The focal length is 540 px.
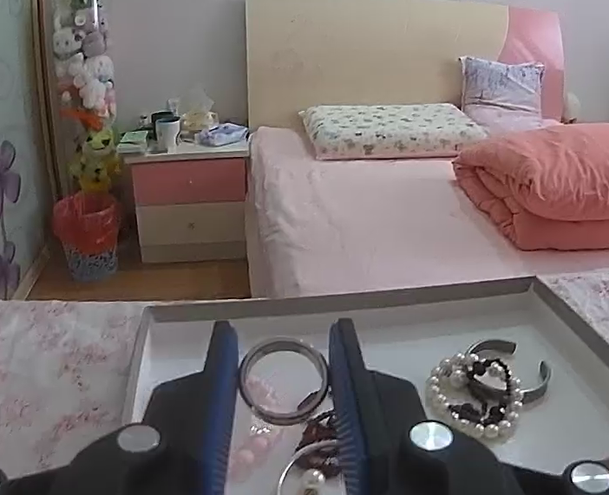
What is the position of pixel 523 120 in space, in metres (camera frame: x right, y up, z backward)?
(0.938, 0.529, -2.094)

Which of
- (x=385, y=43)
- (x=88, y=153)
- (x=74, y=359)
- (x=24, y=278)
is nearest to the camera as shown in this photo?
(x=74, y=359)

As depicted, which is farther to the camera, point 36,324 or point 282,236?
point 282,236

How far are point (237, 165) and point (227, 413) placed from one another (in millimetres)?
1910

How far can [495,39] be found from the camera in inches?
85.84

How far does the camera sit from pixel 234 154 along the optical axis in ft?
6.377

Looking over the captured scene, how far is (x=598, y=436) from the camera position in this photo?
302 mm

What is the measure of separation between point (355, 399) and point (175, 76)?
88.46 inches

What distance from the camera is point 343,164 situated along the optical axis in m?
1.794

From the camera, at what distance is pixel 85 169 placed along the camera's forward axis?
6.637 ft

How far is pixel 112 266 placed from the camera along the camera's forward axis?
1.989m

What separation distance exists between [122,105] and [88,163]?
32.2 cm

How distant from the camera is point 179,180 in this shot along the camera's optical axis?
196.1cm

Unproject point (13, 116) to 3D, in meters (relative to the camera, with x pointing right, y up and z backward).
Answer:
(-1.087, 0.476, -1.737)

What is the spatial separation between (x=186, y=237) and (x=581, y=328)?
1818 millimetres

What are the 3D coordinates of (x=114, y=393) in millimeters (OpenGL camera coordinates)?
(-132, -104, -349)

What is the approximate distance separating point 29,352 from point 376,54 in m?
2.046

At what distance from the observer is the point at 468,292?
432 mm

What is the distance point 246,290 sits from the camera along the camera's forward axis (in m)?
1.928

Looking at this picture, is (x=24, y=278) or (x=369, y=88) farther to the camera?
(x=369, y=88)

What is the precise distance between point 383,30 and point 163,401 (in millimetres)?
2254

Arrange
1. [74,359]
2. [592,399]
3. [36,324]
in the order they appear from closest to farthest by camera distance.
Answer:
[592,399]
[74,359]
[36,324]
